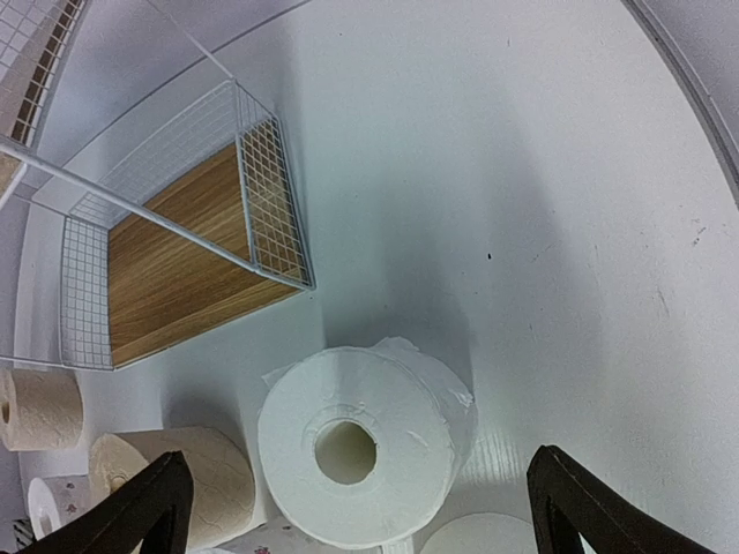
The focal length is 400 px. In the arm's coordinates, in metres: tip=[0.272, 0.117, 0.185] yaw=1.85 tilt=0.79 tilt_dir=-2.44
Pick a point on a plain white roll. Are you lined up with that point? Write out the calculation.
Plain white roll: pixel (478, 533)
Spot straight below the gripper: (435, 430)
Gap right in the image: about 0.011 m
Gap up in the image: about -0.097 m
Image right, in the arm's axes = (cos(yaw), sin(yaw)) = (cos(1.85), sin(1.85)) = (-0.276, 0.961)
Image up, in the arm's axes = (-sin(yaw), cos(yaw)) = (-0.961, -0.276)
Move = gap right * image right + gap up * image up = 0.011 * (-0.276, 0.961) + (-0.097) * (-0.961, -0.276) = (0.090, 0.037) m
Goal = tip + move = (0.272, 0.117) + (0.090, 0.037) = (0.362, 0.154) m
Distance to move = sqrt(0.090^2 + 0.037^2) = 0.097 m
Lined up (within 0.02 m)? 0.097 >= 0.02, so no
